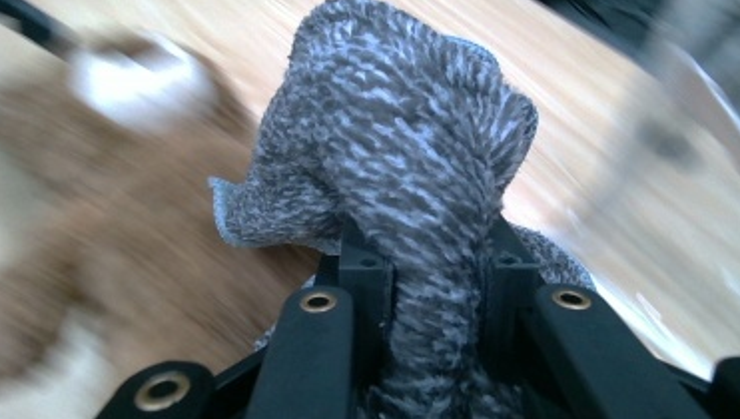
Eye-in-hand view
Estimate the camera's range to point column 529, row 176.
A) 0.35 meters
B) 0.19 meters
A
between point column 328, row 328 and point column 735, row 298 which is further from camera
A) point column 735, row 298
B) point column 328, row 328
A
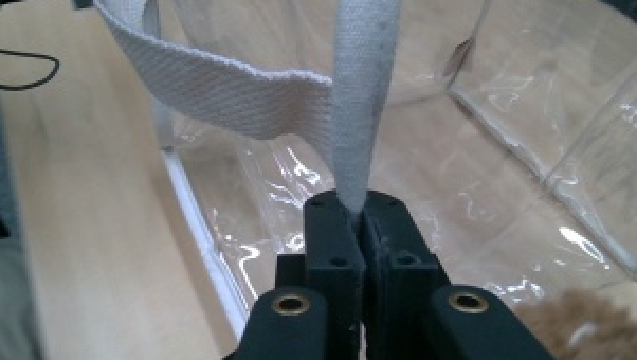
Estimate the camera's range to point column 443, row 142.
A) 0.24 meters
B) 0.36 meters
B
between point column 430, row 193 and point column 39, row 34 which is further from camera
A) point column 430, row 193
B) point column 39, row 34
B
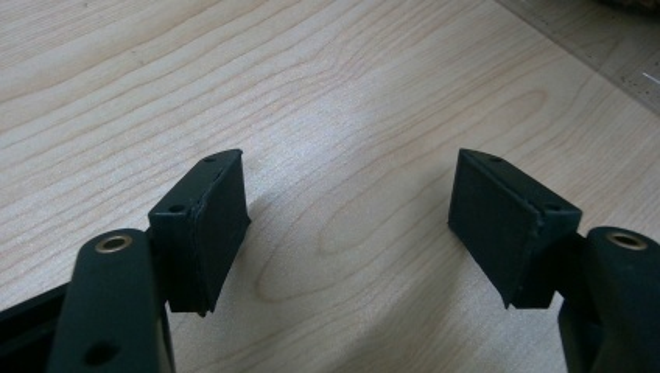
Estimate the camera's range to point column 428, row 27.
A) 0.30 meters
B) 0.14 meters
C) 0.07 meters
B
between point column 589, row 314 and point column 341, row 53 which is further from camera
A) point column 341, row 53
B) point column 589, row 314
A
